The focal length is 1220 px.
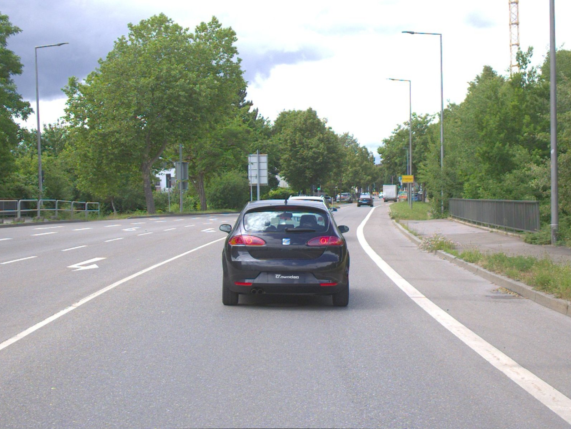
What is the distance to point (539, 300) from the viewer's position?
1750cm

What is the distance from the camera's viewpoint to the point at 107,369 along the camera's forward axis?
33.7 feet

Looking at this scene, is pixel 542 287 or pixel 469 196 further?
pixel 469 196

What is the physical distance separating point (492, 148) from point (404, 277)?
122 feet

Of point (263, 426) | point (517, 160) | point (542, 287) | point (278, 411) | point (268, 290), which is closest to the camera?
point (263, 426)

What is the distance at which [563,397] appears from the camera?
30.3 ft

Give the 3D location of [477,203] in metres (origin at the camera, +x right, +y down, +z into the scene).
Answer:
(8.41, -0.48, 53.70)

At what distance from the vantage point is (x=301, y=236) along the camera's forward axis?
612 inches

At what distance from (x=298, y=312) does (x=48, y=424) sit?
25.1ft

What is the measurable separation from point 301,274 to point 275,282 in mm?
348

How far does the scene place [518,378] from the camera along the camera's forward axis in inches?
396

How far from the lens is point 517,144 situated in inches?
2239

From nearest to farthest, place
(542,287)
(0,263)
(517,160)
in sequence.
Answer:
(542,287)
(0,263)
(517,160)

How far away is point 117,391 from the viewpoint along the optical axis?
9.24m

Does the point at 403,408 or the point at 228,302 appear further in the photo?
the point at 228,302

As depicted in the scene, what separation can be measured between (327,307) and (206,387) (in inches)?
265

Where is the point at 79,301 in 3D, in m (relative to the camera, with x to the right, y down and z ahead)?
(-2.76, 1.16, 16.35)

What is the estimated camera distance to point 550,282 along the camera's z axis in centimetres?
1814

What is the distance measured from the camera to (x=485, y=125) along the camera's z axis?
6280cm

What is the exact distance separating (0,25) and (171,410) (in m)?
54.6

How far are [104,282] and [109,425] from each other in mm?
11940

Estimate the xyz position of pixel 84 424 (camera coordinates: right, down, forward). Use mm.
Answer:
(-1297, 1343, 7884)

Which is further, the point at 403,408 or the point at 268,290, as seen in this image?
the point at 268,290
